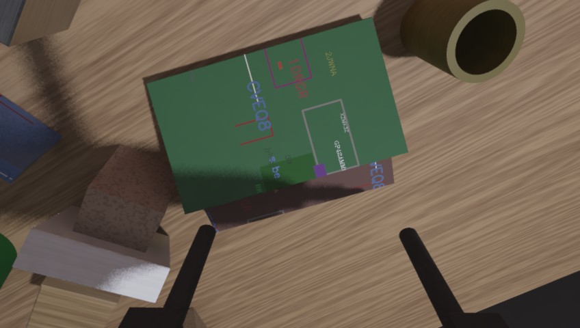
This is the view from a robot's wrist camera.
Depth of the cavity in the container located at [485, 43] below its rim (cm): 6
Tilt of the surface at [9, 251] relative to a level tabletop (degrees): 82
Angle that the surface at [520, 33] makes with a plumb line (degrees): 88
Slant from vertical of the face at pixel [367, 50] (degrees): 62
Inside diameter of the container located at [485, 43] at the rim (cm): 3
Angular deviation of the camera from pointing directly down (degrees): 31
